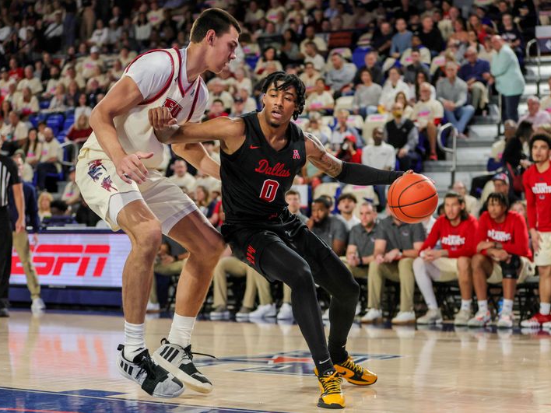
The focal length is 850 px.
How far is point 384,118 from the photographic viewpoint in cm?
1328

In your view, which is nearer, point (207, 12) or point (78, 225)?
point (207, 12)

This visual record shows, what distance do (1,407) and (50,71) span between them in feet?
55.1

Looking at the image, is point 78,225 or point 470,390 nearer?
point 470,390

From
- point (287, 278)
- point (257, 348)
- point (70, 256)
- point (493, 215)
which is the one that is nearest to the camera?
point (287, 278)

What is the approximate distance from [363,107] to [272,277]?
9864 mm

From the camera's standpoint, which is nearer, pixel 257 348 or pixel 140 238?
pixel 140 238

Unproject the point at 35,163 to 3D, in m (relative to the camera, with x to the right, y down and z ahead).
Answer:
(-4.66, -0.83, 16.42)

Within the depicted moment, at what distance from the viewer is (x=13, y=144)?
17531 millimetres

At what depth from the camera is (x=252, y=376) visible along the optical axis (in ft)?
16.8

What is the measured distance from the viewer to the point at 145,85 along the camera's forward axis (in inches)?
178

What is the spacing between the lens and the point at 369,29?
664 inches

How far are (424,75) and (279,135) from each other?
937 cm

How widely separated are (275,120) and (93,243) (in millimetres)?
7254

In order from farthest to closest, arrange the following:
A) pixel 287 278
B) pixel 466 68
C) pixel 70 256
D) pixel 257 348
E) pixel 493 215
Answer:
pixel 466 68 > pixel 70 256 > pixel 493 215 > pixel 257 348 > pixel 287 278

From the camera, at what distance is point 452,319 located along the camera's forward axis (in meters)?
10.1

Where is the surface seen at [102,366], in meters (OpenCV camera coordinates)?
(-1.14, 1.05, 5.56)

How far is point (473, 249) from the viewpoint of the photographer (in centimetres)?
934

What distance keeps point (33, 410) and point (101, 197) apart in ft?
3.99

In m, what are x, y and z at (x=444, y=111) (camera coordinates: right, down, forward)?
(2.67, -1.50, 13.34)

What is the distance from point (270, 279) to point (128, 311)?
776mm

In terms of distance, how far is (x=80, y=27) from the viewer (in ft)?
70.6

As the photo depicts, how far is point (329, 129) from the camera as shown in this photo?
13.3m
